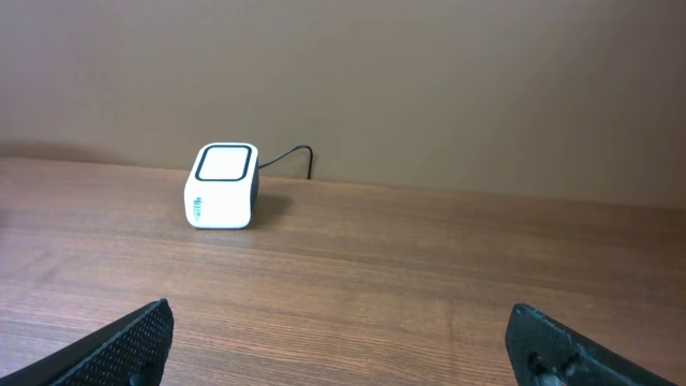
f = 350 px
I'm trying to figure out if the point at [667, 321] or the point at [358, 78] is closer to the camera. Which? The point at [667, 321].
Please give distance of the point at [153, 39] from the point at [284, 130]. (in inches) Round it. 10 inches.
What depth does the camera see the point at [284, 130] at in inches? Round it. 24 inches.
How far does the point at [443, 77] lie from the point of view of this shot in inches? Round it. 21 inches.
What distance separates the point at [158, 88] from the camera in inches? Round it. 24 inches.
